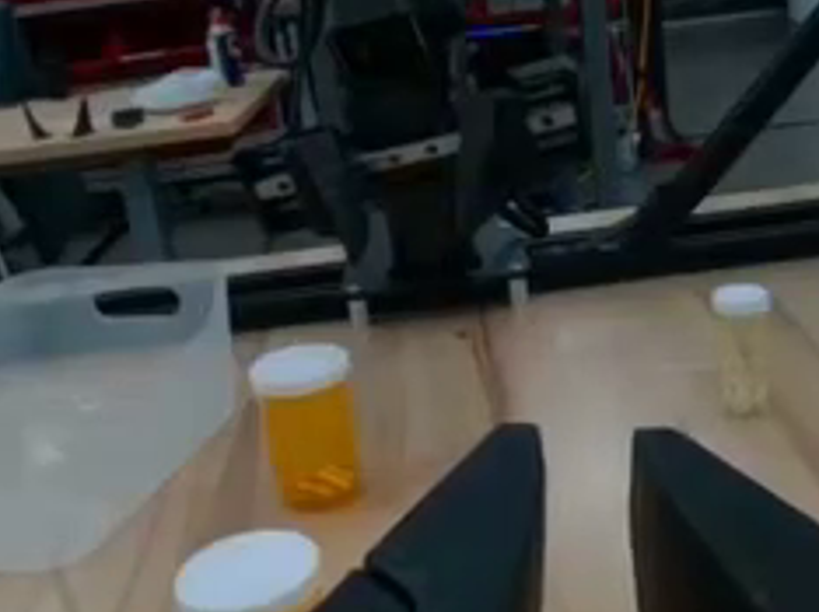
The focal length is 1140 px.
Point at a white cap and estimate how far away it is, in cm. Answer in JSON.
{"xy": [250, 578], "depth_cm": 34.7}
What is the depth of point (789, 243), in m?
0.774
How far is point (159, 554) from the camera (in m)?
0.496
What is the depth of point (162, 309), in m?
0.680
